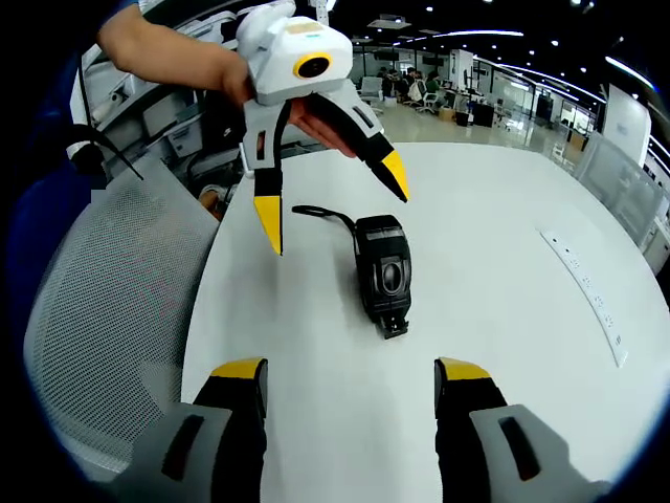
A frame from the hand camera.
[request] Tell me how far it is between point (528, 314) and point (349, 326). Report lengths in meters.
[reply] 0.216 meters
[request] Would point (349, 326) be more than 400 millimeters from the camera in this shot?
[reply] no
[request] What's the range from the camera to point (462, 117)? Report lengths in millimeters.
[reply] 3245 millimeters
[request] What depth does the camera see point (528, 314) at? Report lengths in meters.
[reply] 0.192 meters
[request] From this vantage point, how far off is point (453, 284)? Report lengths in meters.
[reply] 0.237 meters
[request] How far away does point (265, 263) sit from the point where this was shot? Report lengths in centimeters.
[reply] 28.8 centimeters
